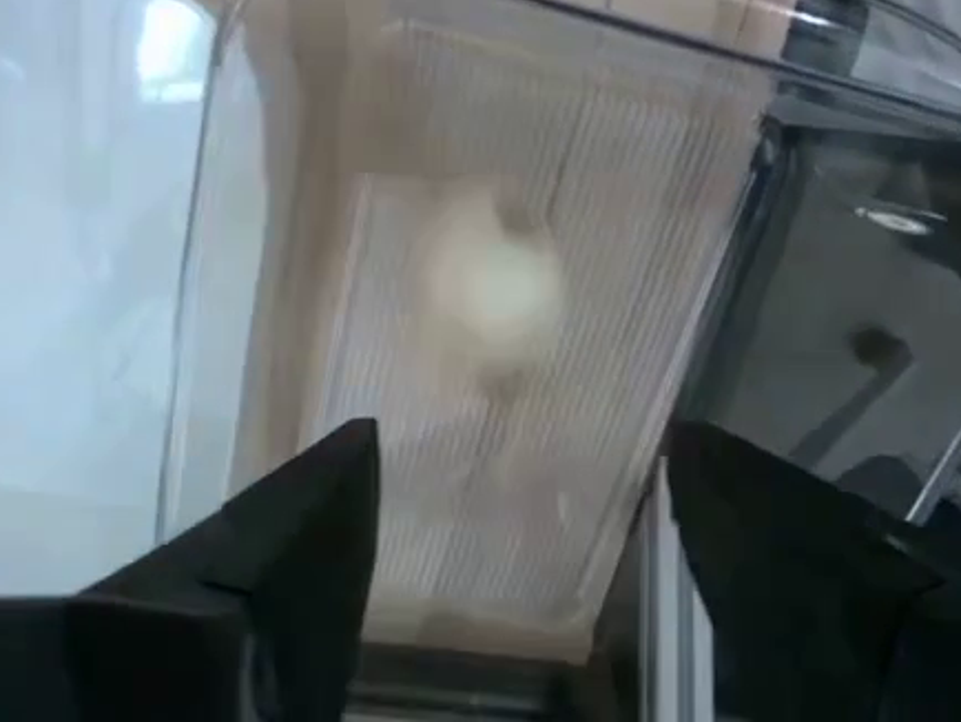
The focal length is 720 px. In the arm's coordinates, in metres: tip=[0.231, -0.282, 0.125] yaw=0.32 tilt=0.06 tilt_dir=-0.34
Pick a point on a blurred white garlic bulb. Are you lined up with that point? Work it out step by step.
Blurred white garlic bulb: pixel (497, 291)
Spot straight below the gripper: (470, 234)
Gap right in the image ≈ 0.008 m
Gap up in the image ≈ -0.020 m
Image right, in the arm's axes = (cos(yaw), sin(yaw)) = (cos(0.32), sin(0.32)) = (0.949, 0.315)
Image up, in the arm's axes = (-sin(yaw), cos(yaw)) = (-0.315, 0.949)
Move = gap right · image right + gap up · image up = 0.008 · (0.949, 0.315) + (-0.020) · (-0.315, 0.949) = (0.014, -0.016) m
Goal = tip + move = (0.231, -0.282) + (0.014, -0.016) = (0.245, -0.298) m
Length of the move = √(0.014² + (-0.016)²) = 0.021 m
Lined up (within 0.02 m)? 0.021 ≥ 0.02, so no
